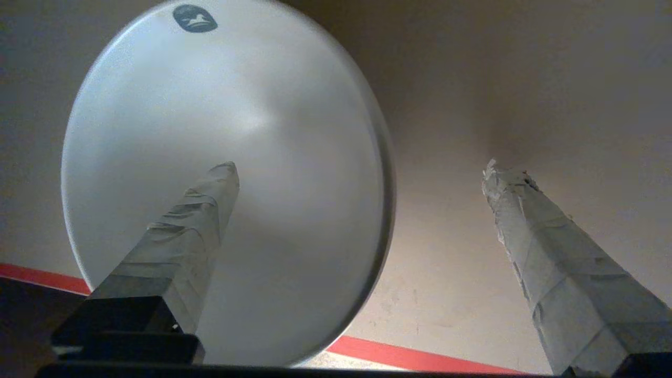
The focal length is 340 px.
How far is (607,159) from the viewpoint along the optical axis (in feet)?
0.417

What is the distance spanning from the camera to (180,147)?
139 mm

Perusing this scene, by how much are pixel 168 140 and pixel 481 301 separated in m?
0.145

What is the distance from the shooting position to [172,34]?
0.111 metres

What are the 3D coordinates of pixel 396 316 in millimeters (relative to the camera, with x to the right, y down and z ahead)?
(26, 56, 149)

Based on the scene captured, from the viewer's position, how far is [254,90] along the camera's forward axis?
13.3cm

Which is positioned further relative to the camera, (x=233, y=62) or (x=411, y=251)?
(x=411, y=251)

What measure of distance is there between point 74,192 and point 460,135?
0.490 ft

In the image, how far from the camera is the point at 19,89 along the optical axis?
0.208 m

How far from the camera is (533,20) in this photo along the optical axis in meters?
0.132

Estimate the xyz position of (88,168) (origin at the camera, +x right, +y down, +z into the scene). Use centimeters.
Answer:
(-9.0, -0.8, 12.2)

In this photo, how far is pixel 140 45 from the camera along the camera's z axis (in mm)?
113

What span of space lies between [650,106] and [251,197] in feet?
0.526

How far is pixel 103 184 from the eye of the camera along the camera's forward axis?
0.124 meters

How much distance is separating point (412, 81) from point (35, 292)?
26.7cm

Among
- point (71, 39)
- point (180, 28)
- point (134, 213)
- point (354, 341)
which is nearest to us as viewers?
point (180, 28)

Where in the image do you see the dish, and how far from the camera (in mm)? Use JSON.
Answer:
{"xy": [294, 168], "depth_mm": 146}

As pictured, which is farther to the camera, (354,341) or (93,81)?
(354,341)
